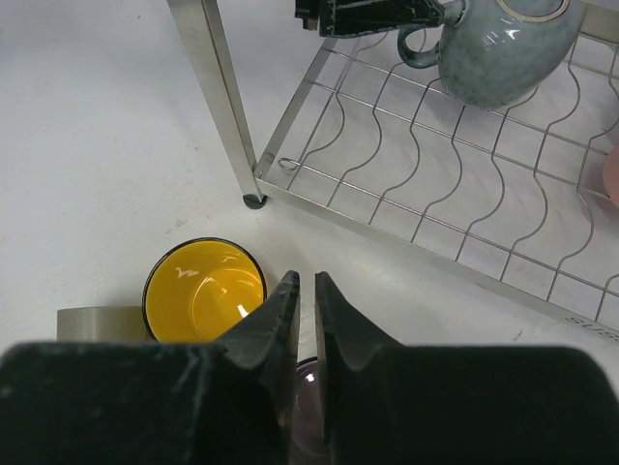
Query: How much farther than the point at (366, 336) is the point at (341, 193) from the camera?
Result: In this image, the point at (341, 193) is behind the point at (366, 336) by roughly 29.0cm.
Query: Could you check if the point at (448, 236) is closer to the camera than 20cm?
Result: no
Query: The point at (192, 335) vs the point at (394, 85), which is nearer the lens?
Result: In the depth comparison of the point at (192, 335) and the point at (394, 85), the closer one is the point at (192, 335).
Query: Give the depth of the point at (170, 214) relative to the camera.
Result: Relative to the camera, the point at (170, 214) sits at a depth of 37.2cm.
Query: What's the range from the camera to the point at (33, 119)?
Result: Along the camera's viewing axis, the point at (33, 119) is 40.6cm out.
